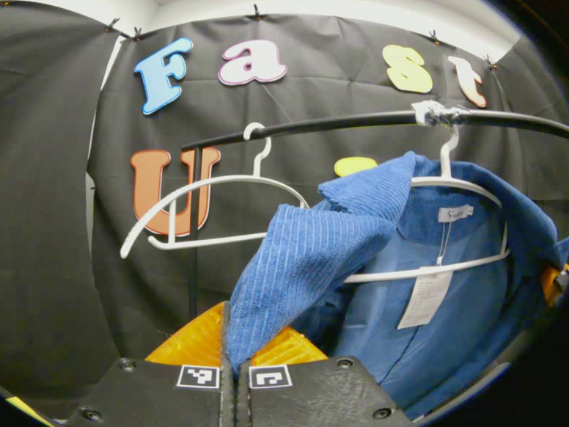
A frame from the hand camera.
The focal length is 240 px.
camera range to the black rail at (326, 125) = 10.1in
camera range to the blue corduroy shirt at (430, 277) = 7.9in
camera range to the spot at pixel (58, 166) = 18.1in
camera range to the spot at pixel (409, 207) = 7.9in
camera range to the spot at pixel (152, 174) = 24.9in
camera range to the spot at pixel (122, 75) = 23.7in
